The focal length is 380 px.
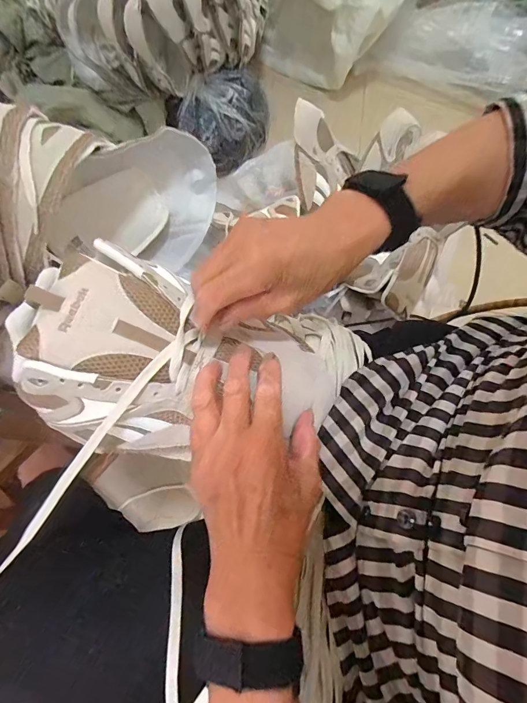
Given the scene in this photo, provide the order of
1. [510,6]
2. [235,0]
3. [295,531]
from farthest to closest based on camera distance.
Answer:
[510,6], [235,0], [295,531]

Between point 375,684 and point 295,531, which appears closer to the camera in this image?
point 295,531

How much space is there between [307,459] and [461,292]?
0.693 metres

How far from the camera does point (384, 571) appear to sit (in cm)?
25.2

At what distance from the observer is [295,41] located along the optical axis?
1006 millimetres

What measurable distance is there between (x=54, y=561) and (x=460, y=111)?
4.141 feet

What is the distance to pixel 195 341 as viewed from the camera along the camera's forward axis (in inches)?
11.75

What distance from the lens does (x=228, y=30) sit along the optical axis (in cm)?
79.7

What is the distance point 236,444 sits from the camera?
23.1 centimetres

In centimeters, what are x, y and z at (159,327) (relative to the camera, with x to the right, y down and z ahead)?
(-7.9, -1.8, 28.7)

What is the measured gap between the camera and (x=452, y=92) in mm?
962

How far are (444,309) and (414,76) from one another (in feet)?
2.124

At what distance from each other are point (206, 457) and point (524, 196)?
302 millimetres

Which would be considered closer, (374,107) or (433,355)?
(433,355)

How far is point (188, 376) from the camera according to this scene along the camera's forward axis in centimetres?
29.8

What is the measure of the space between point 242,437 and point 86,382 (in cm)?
12.3

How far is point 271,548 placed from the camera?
0.733 ft

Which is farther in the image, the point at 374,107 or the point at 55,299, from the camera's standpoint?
the point at 374,107

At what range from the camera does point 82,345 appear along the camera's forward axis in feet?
0.876

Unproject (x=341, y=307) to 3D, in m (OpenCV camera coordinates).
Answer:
(0.127, -0.071, 0.614)

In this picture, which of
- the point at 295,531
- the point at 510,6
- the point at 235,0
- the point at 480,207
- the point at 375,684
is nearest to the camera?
the point at 295,531

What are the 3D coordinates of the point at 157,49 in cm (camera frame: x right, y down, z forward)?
(-20.8, -59.2, 74.0)

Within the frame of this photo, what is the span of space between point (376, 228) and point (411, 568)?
224mm
